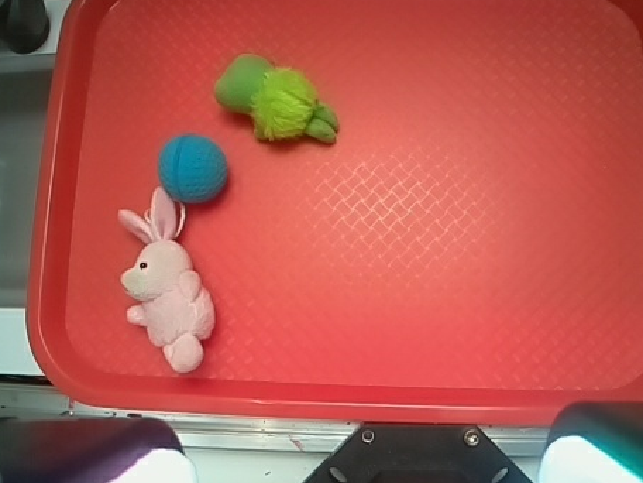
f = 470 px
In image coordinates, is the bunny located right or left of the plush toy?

left

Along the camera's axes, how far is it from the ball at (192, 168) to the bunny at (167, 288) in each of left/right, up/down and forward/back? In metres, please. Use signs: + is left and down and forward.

[0.013, 0.076, -0.006]

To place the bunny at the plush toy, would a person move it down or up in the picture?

up

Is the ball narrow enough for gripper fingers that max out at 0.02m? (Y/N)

N

